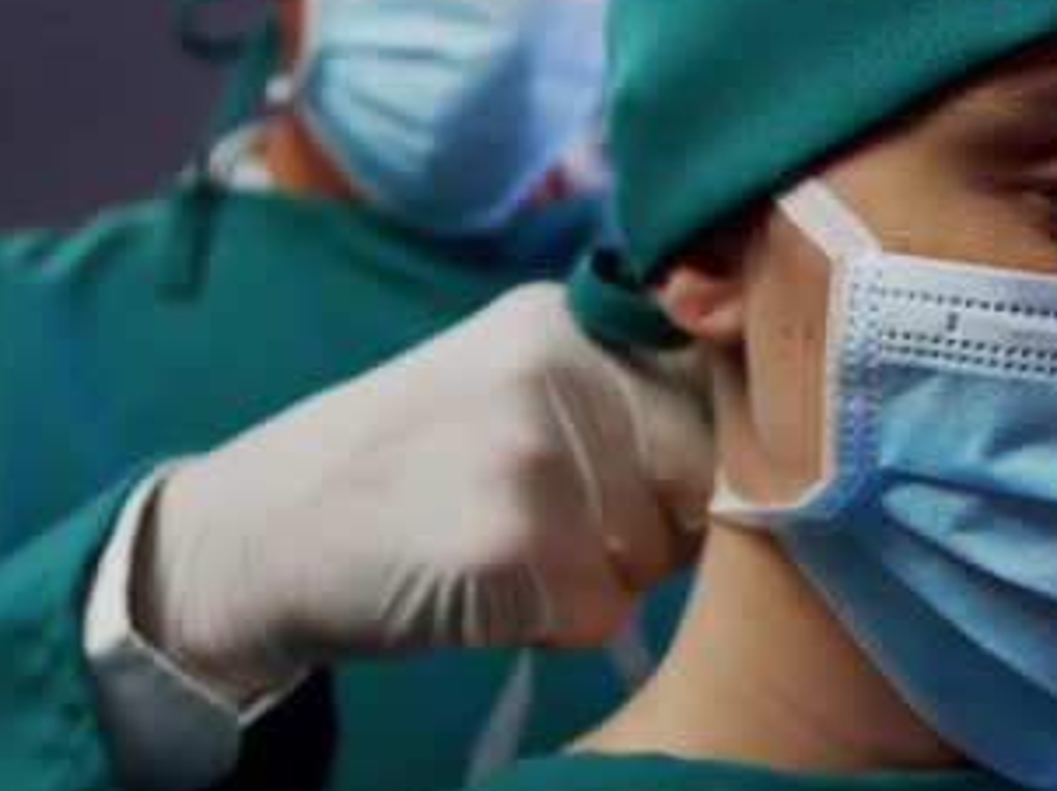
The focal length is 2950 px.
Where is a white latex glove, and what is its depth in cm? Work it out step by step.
Location: (435, 509)
Endpoints: (134, 607), (701, 418)
Size in the image = sqrt((701 - 134)**2 + (607 - 418)**2) = 598 px
Physical size ~ 14.5 cm
Depth = focal length * physical size / size in the image = 2950 * 14.5 / 598 = 71.5 cm
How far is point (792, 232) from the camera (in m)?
0.632
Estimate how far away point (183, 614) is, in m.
0.718
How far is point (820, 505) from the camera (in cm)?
62.2
